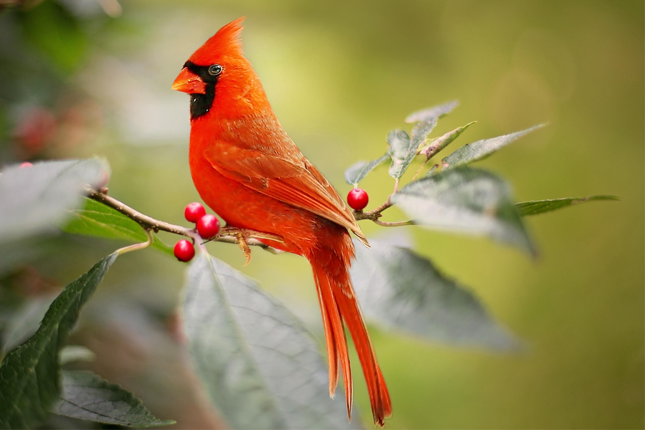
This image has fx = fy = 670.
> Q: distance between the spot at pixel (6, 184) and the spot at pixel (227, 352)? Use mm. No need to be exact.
Straight line: 125 millimetres.
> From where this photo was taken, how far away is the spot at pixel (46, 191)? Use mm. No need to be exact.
About 292 millimetres from the camera.
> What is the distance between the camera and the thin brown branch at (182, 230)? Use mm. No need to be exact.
That's 363 millimetres.
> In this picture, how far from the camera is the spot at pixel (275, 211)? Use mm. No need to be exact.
I'd estimate 394 millimetres.
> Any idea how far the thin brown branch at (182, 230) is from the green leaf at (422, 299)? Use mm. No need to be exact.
134 millimetres or so.
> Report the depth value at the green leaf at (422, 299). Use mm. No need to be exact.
The depth is 348 millimetres.
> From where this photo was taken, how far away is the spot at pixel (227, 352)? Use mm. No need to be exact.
308 millimetres, roughly.
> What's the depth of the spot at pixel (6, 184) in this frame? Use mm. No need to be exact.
297 millimetres from the camera.
